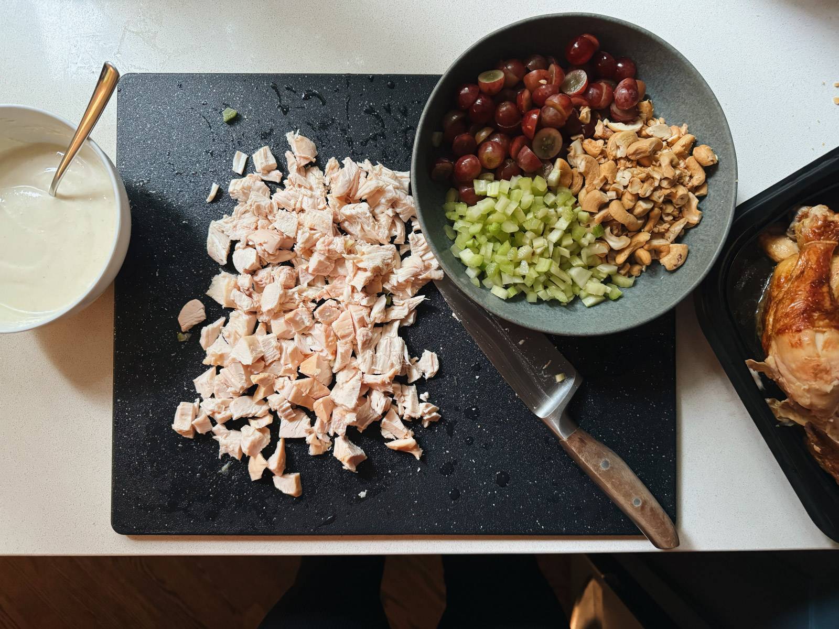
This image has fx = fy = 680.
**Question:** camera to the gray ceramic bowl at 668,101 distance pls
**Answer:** About 18.9 in.

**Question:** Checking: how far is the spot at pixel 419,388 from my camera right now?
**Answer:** About 20.4 in.

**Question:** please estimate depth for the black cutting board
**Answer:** About 20.3 in.

